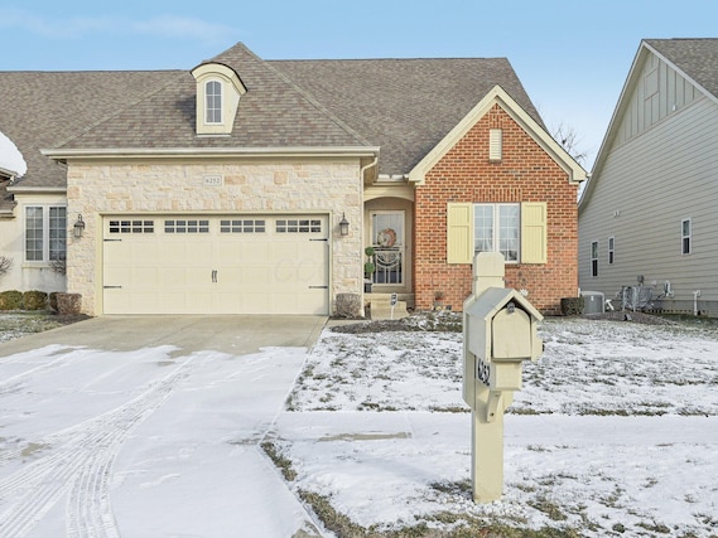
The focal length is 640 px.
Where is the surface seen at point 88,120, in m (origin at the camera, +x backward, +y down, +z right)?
(-19.60, -4.59, -8.33)

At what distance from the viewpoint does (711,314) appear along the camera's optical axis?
665 inches

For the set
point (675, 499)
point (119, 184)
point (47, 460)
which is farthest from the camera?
point (119, 184)

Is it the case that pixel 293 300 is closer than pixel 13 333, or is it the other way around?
pixel 13 333

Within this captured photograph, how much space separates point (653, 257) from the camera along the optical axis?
19.9 meters

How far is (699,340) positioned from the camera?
11.1 meters

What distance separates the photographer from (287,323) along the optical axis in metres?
12.8

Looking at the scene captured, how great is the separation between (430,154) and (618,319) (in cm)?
594

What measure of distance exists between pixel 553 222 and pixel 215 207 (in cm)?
821

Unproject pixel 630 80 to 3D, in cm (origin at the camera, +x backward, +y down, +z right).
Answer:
(-2097, -620, 888)

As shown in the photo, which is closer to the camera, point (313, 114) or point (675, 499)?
point (675, 499)

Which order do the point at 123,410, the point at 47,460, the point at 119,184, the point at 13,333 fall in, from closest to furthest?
the point at 47,460, the point at 123,410, the point at 13,333, the point at 119,184

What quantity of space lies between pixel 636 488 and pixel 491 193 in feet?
40.7

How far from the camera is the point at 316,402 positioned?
6465 mm

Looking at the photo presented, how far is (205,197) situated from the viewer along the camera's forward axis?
14.4m

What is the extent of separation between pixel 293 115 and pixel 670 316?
11503 mm

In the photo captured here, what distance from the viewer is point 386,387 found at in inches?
281

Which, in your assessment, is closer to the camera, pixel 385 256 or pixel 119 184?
pixel 119 184

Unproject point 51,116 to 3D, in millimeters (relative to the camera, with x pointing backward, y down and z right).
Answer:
(-20163, -4847, -9775)

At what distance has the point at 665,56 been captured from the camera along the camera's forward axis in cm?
1841

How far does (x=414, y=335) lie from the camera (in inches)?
436

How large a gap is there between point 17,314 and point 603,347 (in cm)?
1333

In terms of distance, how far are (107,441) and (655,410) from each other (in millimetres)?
4997
